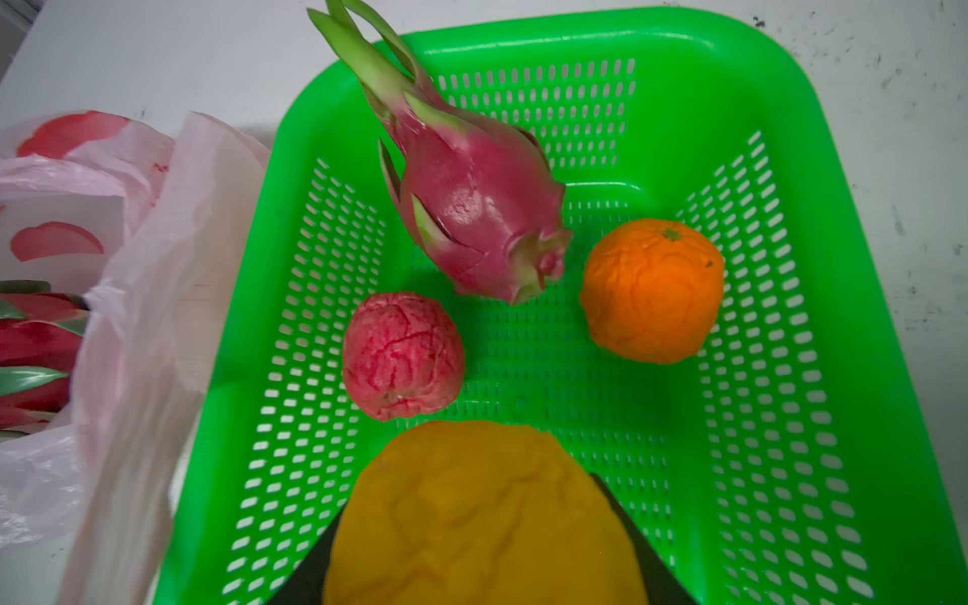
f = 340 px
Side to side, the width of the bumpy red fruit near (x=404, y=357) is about 2.5 inches.
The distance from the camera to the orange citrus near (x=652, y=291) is 6.4 inches.
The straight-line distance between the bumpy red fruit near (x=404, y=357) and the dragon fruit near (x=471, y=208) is 3.1 inches.
